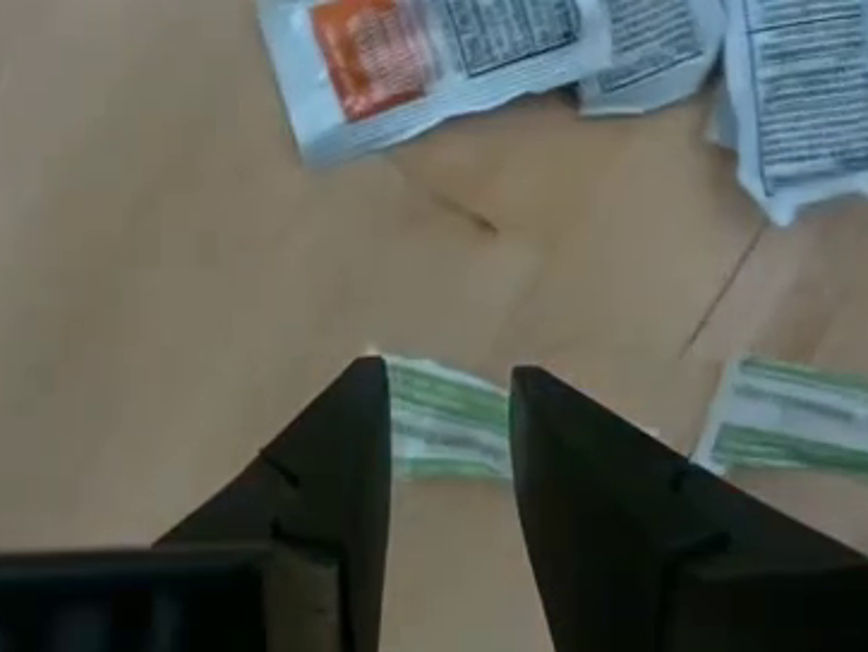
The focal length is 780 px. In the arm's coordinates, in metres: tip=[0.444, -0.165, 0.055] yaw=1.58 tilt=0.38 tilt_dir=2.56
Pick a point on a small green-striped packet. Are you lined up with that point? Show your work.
Small green-striped packet: at (444, 418)
Spot straight below the gripper: (401, 354)
Error right in the image ≈ 0.008 m
Error up in the image ≈ -0.012 m
Image right, in the arm's axes = (cos(yaw), sin(yaw)) = (cos(1.58), sin(1.58)) = (-0.009, 1.000)
Image up, in the arm's axes = (-sin(yaw), cos(yaw)) = (-1.000, -0.009)
Move = error right × image right + error up × image up = 0.008 × (-0.009, 1.000) + (-0.012) × (-1.000, -0.009) = (0.012, 0.008) m
Target = tip + move = (0.444, -0.165) + (0.012, 0.008) = (0.456, -0.157) m
Length of the move = √(0.012² + 0.008²) = 0.014 m
Lined up (within 0.02 m)? 0.014 < 0.02, so yes
